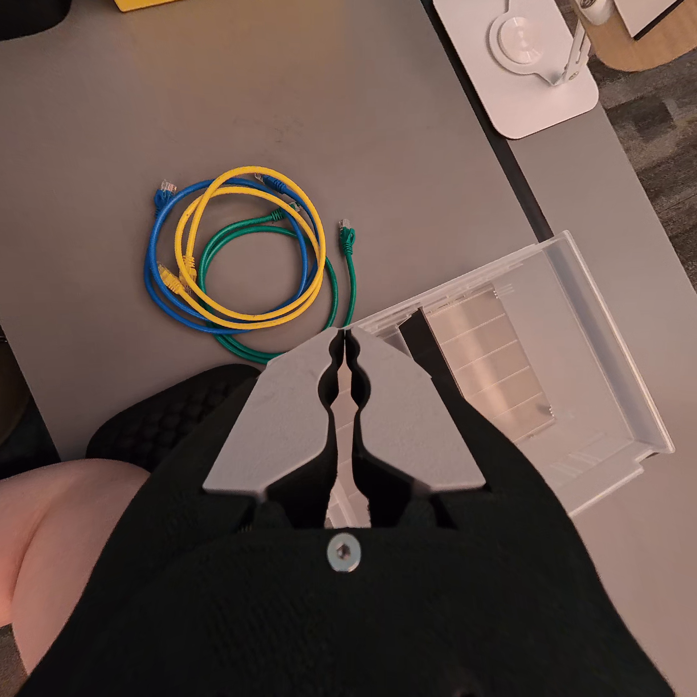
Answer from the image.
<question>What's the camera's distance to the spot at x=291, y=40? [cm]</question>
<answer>That's 34.8 centimeters.</answer>
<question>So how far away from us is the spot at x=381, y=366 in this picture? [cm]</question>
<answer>I'd estimate 10.2 centimeters.</answer>
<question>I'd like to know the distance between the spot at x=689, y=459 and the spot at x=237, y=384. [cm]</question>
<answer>My estimate is 55.8 centimeters.</answer>
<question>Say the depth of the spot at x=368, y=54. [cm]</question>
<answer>Somewhere near 35.9 centimeters.</answer>
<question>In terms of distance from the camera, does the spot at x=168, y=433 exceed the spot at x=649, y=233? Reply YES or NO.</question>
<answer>NO</answer>
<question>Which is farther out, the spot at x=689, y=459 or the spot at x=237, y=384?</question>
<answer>the spot at x=689, y=459</answer>
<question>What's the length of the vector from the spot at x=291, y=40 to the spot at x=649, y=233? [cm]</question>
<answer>They're about 51.8 centimeters apart.</answer>
